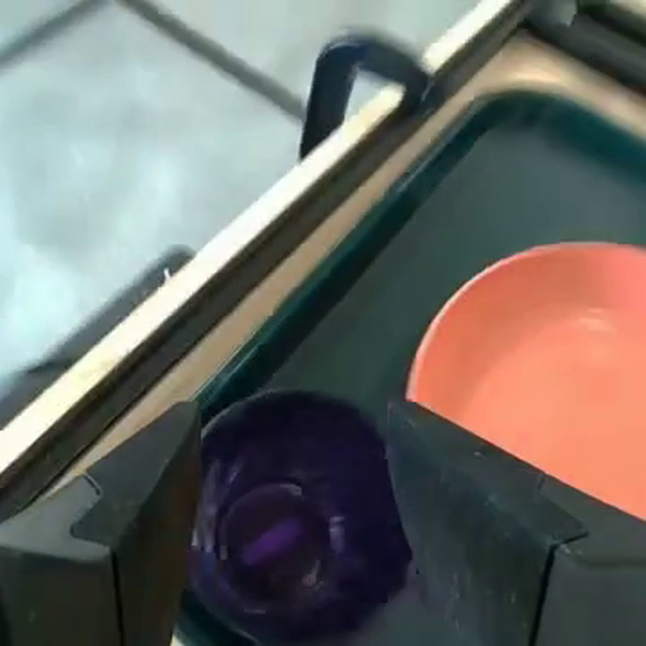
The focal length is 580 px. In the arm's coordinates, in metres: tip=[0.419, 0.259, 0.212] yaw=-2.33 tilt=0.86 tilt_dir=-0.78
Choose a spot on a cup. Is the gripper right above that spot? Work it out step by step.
Cup: pixel (289, 526)
Where the gripper would land: (265, 564)
Gap right in the picture ≈ 0.012 m
Gap up in the picture ≈ 0.017 m
Picture right, in the arm's axes = (cos(yaw), sin(yaw)) = (cos(-2.33), sin(-2.33)) = (-0.688, -0.725)
Picture up, in the arm's axes = (-sin(yaw), cos(yaw)) = (0.725, -0.688)
Move = gap right · picture right + gap up · picture up = 0.012 · (-0.688, -0.725) + 0.017 · (0.725, -0.688) = (0.004, -0.020) m
Goal = tip + move = (0.419, 0.259) + (0.004, -0.020) = (0.423, 0.239) m
Length of the move = √(0.004² + (-0.020)²) = 0.02040 m
Lined up (within 0.02 m)? 0.02040 ≥ 0.02, so no
